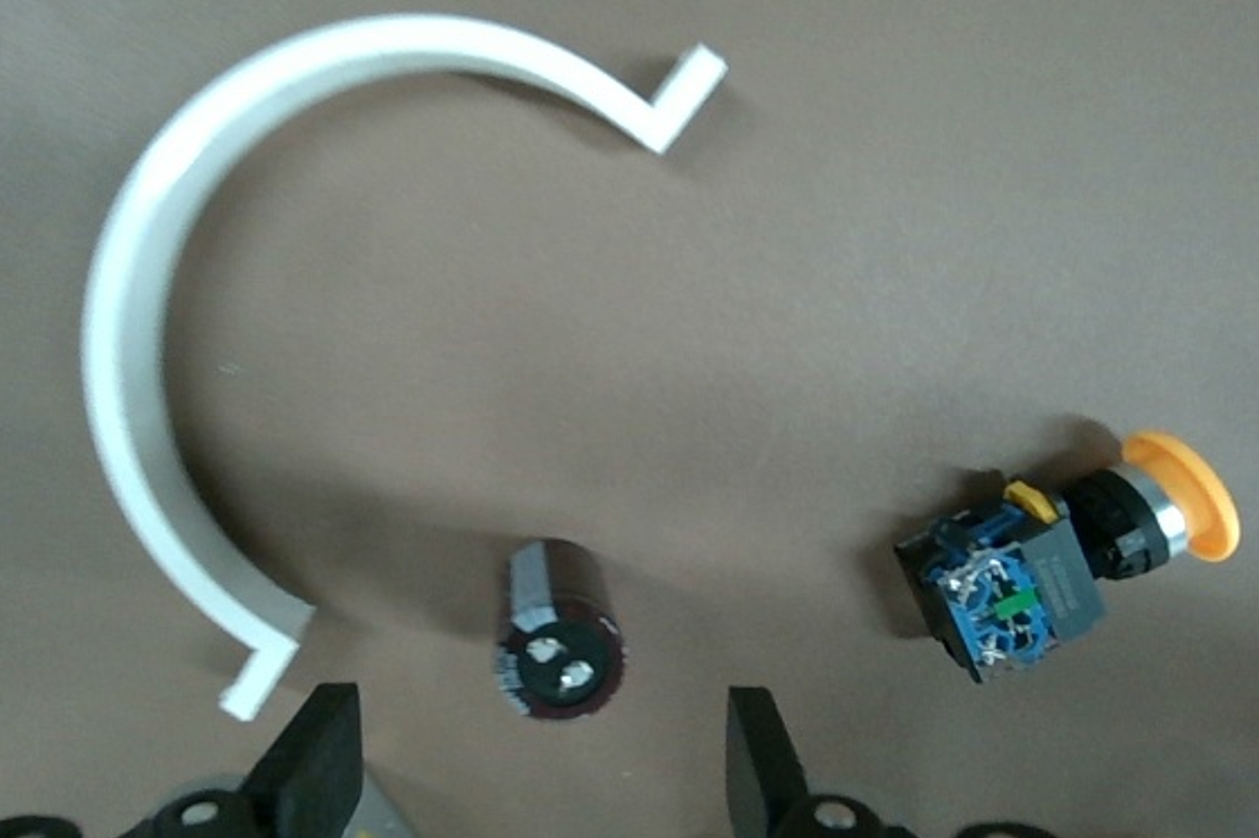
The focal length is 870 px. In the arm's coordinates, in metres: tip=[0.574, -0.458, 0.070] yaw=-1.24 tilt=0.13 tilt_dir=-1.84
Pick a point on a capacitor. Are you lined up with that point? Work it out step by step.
Capacitor: at (560, 641)
Going straight down, the gripper lands at: (534, 681)
Offset right in the image ≈ 0.006 m
Offset up in the image ≈ 0.009 m
Image right, in the arm's axes = (cos(yaw), sin(yaw)) = (cos(-1.24), sin(-1.24)) = (0.325, -0.946)
Image up, in the arm's axes = (-sin(yaw), cos(yaw)) = (0.946, 0.325)
Move = offset right × image right + offset up × image up = 0.006 × (0.325, -0.946) + 0.009 × (0.946, 0.325) = (0.010, -0.003) m
Target = tip + move = (0.574, -0.458) + (0.010, -0.003) = (0.584, -0.461) m
Length of the move = √(0.010² + (-0.003)²) = 0.010 m
Lined up (within 0.02 m)? 0.010 < 0.02, so yes
